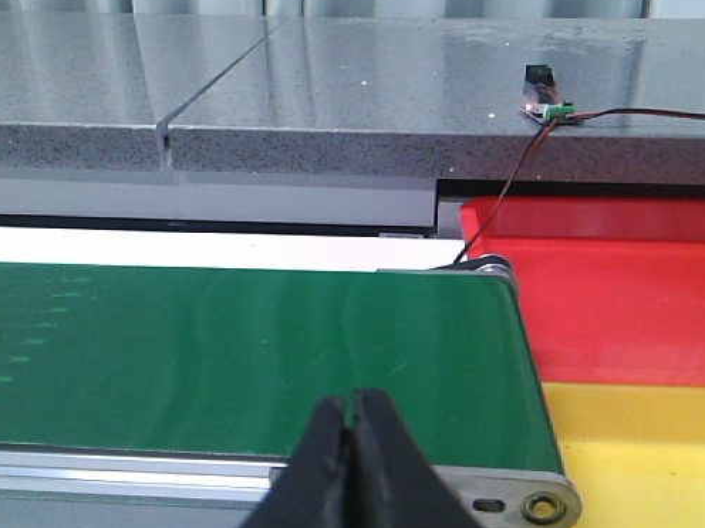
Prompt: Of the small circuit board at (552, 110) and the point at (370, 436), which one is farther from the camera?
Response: The small circuit board at (552, 110).

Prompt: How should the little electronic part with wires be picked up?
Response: Gently, without tugging its wires

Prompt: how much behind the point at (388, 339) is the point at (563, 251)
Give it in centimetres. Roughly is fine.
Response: About 23 cm.

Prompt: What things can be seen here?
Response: Green panel, red and yellow surfaces, stone slabs, wired circuit board, dark gripper tips

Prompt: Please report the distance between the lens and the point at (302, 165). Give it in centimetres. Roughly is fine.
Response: About 57 cm.

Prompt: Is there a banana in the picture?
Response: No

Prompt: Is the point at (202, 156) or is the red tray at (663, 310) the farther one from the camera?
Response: The point at (202, 156).

